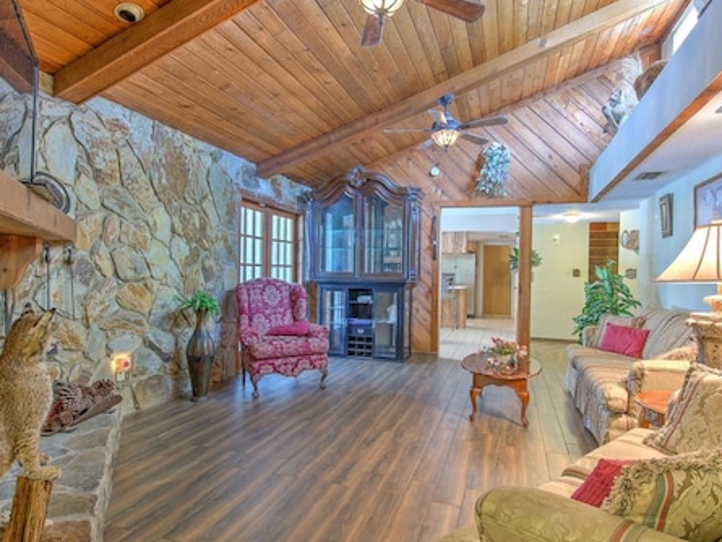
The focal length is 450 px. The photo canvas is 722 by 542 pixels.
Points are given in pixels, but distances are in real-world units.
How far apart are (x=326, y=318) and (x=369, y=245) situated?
3.79 ft

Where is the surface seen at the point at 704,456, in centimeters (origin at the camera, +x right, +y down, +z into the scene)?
(78, 42, 97)

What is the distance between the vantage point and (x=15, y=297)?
107 inches

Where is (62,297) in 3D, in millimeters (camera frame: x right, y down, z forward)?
(-1984, 185, 3075)

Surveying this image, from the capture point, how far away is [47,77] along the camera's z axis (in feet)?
9.86

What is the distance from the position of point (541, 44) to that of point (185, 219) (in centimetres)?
364

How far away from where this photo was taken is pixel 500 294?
1180 cm

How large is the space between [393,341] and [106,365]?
3.45 m

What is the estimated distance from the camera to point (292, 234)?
627 cm

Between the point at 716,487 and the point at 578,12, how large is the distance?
166 inches

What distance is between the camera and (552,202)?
571 centimetres

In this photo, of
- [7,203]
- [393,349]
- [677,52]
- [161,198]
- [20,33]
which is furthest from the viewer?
[393,349]

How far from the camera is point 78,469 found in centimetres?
197

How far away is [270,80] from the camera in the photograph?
12.1ft

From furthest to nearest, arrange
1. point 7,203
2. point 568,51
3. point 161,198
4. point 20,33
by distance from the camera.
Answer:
point 568,51, point 161,198, point 20,33, point 7,203

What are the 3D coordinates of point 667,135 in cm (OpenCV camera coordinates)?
(204, -89, 295)

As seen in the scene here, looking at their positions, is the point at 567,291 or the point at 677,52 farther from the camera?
the point at 567,291

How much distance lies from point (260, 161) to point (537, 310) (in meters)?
5.25

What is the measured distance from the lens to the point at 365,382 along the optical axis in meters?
4.69

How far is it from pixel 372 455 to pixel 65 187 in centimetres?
266

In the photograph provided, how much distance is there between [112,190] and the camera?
3436 mm

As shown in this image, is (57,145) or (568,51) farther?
(568,51)

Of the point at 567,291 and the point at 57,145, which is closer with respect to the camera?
the point at 57,145
